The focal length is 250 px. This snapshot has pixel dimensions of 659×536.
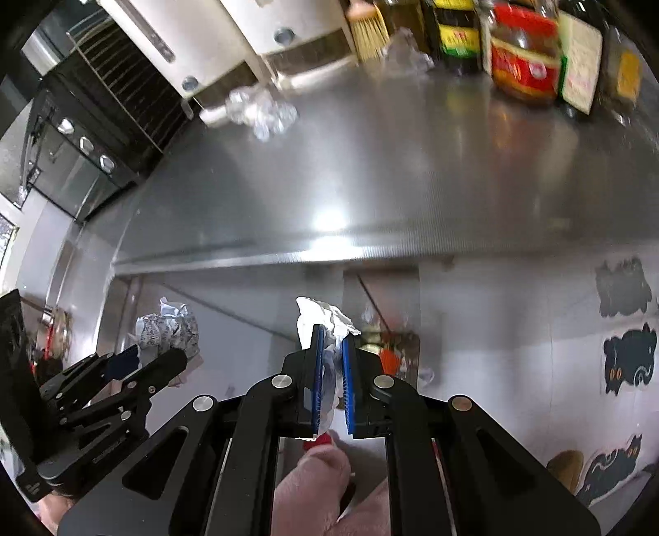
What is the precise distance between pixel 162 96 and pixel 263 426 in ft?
1.987

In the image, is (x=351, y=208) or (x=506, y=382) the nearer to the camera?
(x=351, y=208)

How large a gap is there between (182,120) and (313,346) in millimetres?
594

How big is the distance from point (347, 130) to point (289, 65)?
0.200 meters

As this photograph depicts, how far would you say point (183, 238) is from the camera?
0.241 meters

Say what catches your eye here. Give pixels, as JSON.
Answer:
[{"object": "crumpled white tissue", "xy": [321, 316]}]

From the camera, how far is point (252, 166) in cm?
24.8

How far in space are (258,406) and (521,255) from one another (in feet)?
0.533

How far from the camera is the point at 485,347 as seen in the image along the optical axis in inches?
28.92

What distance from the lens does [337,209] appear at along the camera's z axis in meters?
0.183

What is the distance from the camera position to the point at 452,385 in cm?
72.9

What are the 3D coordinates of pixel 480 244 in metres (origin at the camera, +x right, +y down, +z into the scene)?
(0.095, -0.016, 0.137)

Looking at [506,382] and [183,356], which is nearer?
[183,356]

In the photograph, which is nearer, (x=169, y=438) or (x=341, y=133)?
(x=169, y=438)

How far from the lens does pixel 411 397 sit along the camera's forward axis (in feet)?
0.229

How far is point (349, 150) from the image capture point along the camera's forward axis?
0.681 feet

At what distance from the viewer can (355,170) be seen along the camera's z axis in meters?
0.195

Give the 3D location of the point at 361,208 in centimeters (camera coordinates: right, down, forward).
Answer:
(2.4, -4.5, 17.7)
